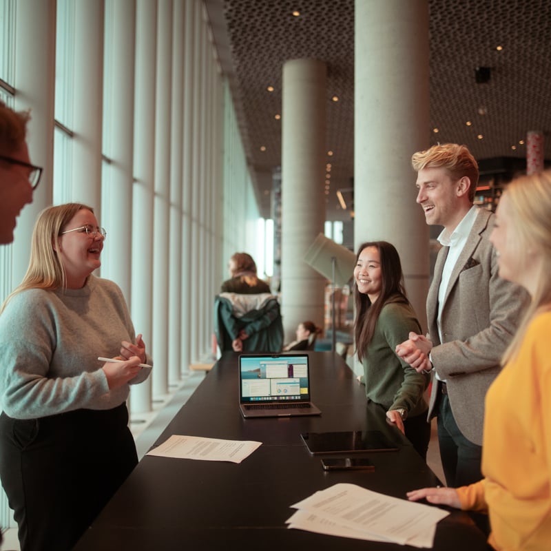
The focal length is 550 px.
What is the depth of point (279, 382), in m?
2.422
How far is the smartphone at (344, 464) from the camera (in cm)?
160.9
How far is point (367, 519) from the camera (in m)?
1.273
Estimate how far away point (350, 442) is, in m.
1.827
